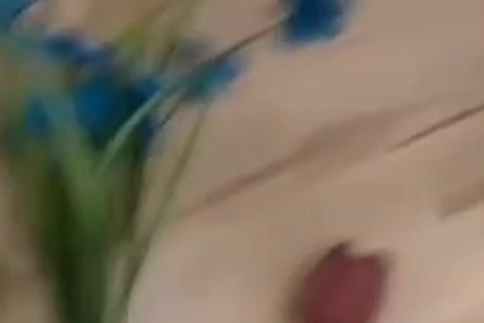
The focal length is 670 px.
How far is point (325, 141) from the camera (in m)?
0.366
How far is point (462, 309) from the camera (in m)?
0.403
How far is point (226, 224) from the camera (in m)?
0.340
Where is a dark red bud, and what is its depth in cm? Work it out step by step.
Position in the image: (340, 295)
Opposite edges: (302, 280), (380, 306)
Size in pixels = sqrt((380 - 302)**2 + (306 - 280)**2) = 82 px
Real size ~ 4.5 cm
Distance from the camera = focal length * real size / size in pixels = 670 * 4.5 / 82 = 36.8 cm
